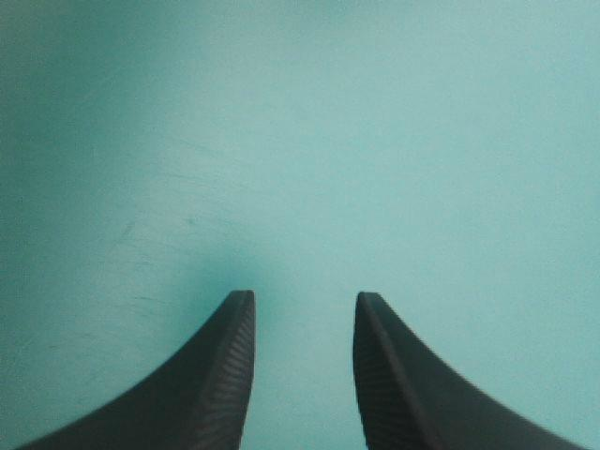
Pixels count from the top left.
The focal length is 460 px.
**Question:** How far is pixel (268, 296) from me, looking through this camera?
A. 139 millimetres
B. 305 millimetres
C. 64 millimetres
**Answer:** B

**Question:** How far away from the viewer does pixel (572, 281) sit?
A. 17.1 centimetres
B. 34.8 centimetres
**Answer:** B

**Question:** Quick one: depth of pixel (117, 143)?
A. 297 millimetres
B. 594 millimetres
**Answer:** A

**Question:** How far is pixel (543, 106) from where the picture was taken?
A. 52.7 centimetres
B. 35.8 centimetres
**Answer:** B

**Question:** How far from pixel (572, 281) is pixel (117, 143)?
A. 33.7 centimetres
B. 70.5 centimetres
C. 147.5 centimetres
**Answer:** A

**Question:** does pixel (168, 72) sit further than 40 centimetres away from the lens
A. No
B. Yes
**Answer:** A

